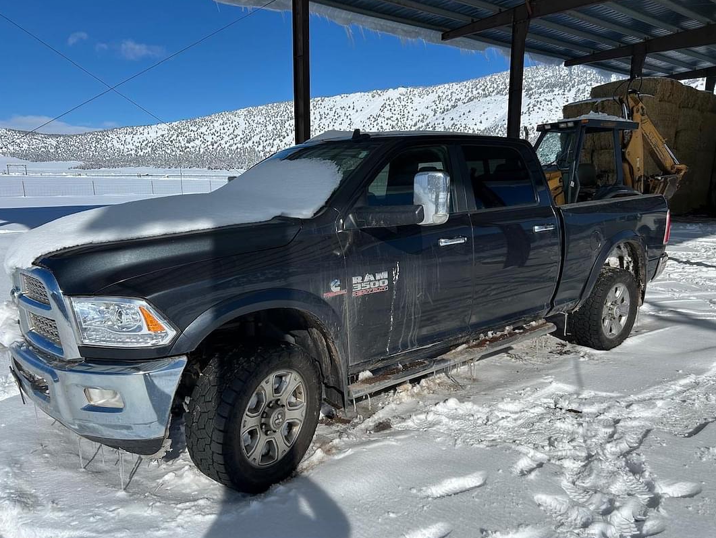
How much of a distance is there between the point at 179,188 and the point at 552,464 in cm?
2989

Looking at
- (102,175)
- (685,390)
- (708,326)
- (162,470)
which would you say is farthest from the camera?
(102,175)

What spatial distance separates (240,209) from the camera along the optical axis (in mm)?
2990

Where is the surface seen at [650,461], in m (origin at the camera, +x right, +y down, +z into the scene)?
(1.60, 1.05, 2.84)

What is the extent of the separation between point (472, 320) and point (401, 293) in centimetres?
78

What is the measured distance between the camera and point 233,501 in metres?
2.58

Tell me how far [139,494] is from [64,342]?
34.5 inches

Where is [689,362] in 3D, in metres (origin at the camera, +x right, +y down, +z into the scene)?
(2.73, 0.77, 4.28)

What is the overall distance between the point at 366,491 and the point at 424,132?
242 centimetres

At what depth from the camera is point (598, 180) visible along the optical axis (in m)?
9.23

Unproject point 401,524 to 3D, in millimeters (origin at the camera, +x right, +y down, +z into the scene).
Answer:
(196, 1157, 2361)

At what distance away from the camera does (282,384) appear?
2702 millimetres

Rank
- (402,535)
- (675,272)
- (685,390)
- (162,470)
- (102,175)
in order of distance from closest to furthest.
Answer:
(402,535) → (162,470) → (685,390) → (675,272) → (102,175)

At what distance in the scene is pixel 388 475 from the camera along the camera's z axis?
2.75 m

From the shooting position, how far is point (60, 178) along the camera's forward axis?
4021 centimetres

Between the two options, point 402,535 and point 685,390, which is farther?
point 685,390

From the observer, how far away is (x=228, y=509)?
2.51m

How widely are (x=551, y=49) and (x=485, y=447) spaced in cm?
1516

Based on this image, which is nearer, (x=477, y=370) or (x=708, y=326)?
(x=477, y=370)

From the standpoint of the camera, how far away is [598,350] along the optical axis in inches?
187

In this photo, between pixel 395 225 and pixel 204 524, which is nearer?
pixel 204 524

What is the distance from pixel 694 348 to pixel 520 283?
2.02m

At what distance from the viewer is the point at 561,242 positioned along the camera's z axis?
4157mm
